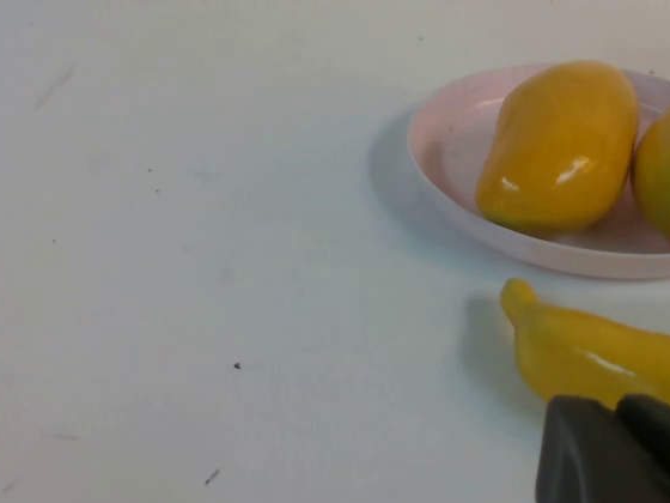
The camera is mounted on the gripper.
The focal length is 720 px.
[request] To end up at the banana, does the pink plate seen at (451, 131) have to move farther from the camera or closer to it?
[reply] closer
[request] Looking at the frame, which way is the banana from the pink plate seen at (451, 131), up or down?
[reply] down
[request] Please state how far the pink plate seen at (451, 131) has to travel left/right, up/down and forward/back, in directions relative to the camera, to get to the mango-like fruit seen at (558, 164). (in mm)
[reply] right 27 mm, down 37 mm, back 100 mm
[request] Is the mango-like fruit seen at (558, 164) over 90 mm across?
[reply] no
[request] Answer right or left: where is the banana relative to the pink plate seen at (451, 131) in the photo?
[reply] right
